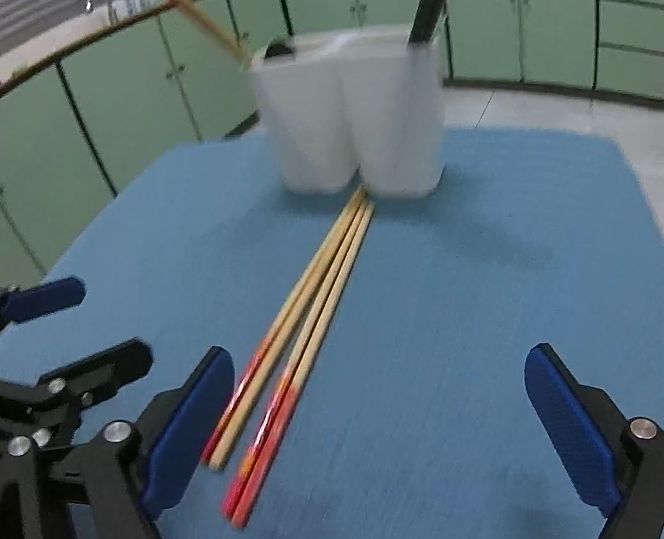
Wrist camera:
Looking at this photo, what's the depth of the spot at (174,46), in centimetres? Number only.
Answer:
142
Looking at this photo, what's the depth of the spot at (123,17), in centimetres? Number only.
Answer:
159
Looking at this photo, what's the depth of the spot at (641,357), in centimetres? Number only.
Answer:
15
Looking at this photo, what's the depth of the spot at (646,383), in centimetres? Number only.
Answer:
14
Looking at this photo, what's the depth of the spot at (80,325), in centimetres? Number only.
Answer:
28
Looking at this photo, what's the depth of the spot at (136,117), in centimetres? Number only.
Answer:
139
